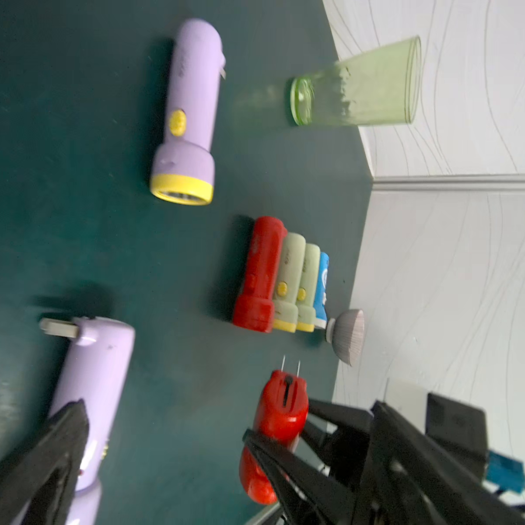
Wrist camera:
Question: What's the sideways correction so the jaws line up with the red flashlight at 253,307? Measure in mm.
Answer: right: 25 millimetres

Question: How much reach is still needed along the approach axis to get level with the red flashlight at 253,307? Measure in mm.
Answer: 191 millimetres

